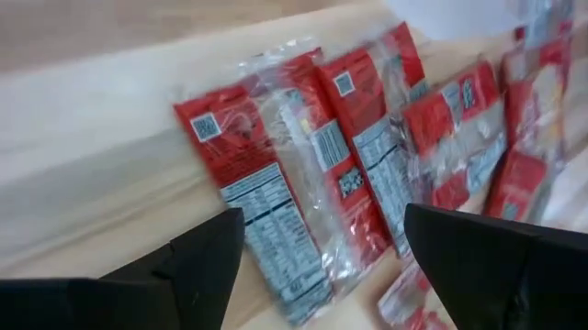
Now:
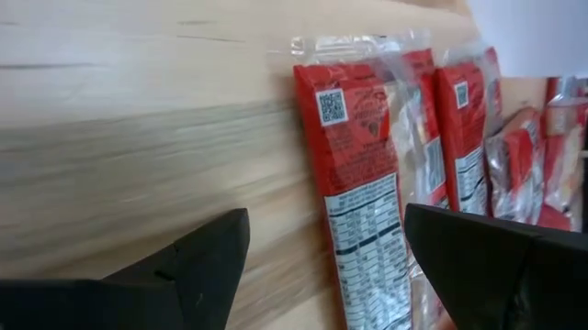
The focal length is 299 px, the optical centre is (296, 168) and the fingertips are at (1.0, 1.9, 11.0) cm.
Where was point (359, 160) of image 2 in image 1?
[239, 159]
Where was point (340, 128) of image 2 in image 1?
[216, 140]
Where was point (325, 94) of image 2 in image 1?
[198, 120]
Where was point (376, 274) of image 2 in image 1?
[276, 238]
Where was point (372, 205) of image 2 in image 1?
[259, 189]
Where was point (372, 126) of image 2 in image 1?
[245, 133]
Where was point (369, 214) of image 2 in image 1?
[259, 196]
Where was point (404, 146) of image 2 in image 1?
[283, 139]
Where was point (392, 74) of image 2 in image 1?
[266, 86]
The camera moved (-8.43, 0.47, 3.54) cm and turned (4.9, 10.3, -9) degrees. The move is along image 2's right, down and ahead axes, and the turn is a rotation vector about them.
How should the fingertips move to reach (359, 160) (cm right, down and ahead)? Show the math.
Same point in image 1: (239, 159)
Lens distortion: small
With the camera's turn undone = (239, 159) rotated by (-4.9, -10.3, 9) degrees = (181, 171)
Parallax in x = 181 - 359 = -178 px
Pixels from centre = 181 - 296 = -115 px
Depth = (focal length * move right - pixels from centre * move ahead) / parallax = (299 * (-8.43) - (-115) * 3.54) / (-178) = (-2520.57 - (-407.1)) / (-178) = -2113.47 / (-178) = 11.9 cm
Right of the camera = (x - centre x) * depth / focal length = (359 - 296) * 11.9 / 299 = 2.5 cm
Down from the camera = (y - centre y) * depth / focal length = (160 - 168) * 11.9 / 299 = -0.3 cm
Offset = (right, down, depth) - fingertips = (2.5, -0.3, 11.9) - (1.0, 1.9, 11.0) = (1.5, -2.2, 0.9) cm
Between the fingers? no
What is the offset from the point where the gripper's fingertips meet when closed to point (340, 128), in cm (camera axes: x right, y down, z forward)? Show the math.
Same point in image 1: (216, 140)
Lens distortion: small
With the camera's turn undone = (216, 140) rotated by (-4.9, -10.3, 9) degrees = (160, 147)
Parallax in x = 160 - 340 = -180 px
Pixels from centre = 160 - 296 = -136 px
Depth = (focal length * move right - pixels from centre * move ahead) / parallax = (299 * (-8.43) - (-136) * 3.54) / (-180) = (-2520.57 - (-481.44)) / (-180) = -2039.13 / (-180) = 11.3 cm
Right of the camera = (x - centre x) * depth / focal length = (340 - 296) * 11.3 / 299 = 1.7 cm
Down from the camera = (y - centre y) * depth / focal length = (128 - 168) * 11.3 / 299 = -1.5 cm
Offset = (right, down, depth) - fingertips = (1.7, -1.5, 11.3) - (1.0, 1.9, 11.0) = (0.7, -3.4, 0.3) cm
Between the fingers? no
